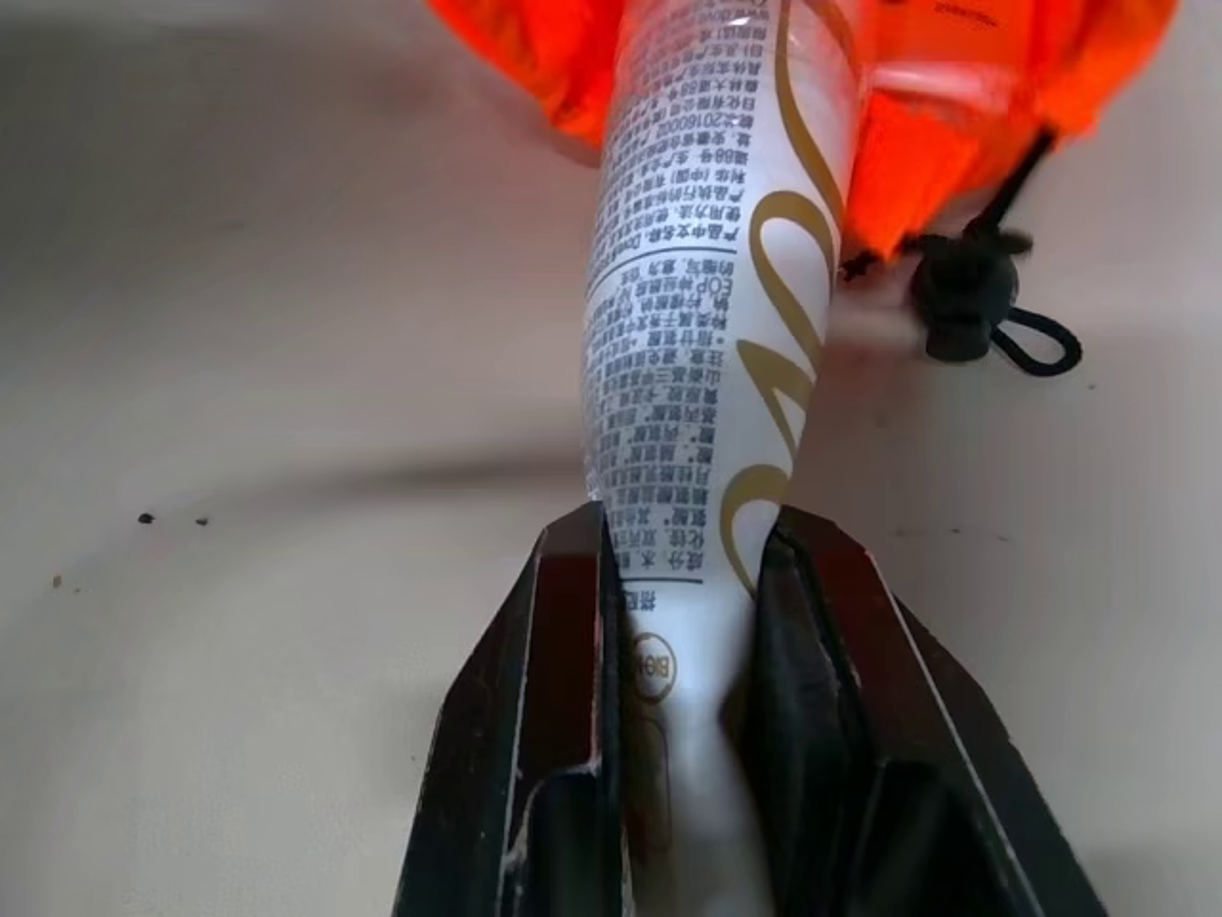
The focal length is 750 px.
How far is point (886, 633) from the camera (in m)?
0.066
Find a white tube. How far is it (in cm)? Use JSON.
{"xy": [728, 157], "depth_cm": 8.5}
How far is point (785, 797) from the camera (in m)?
0.065
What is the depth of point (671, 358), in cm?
8.0
